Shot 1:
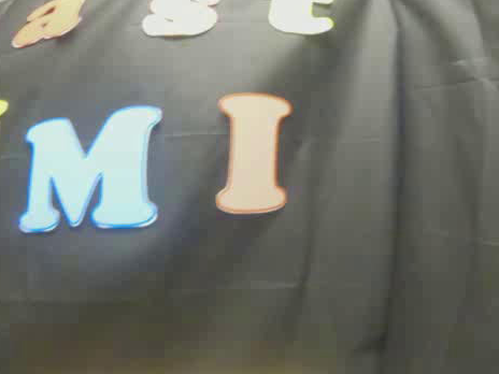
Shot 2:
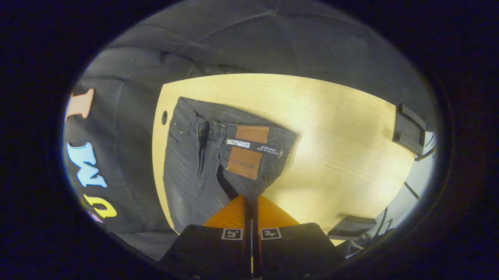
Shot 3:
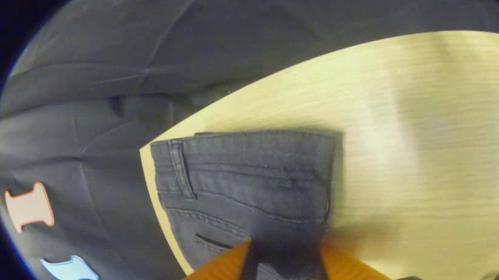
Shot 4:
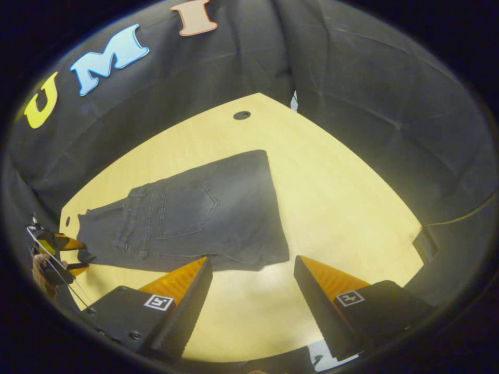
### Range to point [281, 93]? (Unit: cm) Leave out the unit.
62.3

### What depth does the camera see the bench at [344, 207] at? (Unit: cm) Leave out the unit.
25.1

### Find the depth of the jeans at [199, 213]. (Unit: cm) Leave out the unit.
25.9

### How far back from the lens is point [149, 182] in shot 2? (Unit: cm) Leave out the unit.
51.8

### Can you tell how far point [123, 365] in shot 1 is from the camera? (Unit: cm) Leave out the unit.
64.7

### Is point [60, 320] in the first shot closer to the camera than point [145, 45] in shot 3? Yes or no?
No.

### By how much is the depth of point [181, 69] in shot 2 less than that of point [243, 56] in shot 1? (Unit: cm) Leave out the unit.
28.8

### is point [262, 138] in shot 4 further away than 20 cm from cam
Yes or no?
Yes.

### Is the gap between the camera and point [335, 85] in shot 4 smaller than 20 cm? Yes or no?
No.

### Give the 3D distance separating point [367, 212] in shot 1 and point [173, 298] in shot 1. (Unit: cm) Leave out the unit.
50.1

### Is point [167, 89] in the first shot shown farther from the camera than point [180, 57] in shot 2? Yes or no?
Yes.

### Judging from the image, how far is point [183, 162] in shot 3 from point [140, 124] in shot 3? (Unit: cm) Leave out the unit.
49.4

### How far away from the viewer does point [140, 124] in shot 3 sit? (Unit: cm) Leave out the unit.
54.4

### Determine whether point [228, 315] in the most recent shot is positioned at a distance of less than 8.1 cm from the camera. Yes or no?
No.

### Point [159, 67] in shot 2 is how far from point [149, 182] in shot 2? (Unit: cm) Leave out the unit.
71.8

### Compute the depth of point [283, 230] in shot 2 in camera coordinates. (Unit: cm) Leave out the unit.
6.0

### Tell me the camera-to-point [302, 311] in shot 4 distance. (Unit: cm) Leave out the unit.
16.6

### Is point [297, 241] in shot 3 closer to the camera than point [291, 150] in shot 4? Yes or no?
Yes.

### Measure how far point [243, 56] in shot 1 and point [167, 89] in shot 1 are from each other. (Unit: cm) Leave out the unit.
19.4

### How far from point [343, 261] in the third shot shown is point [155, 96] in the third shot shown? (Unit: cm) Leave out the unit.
67.1

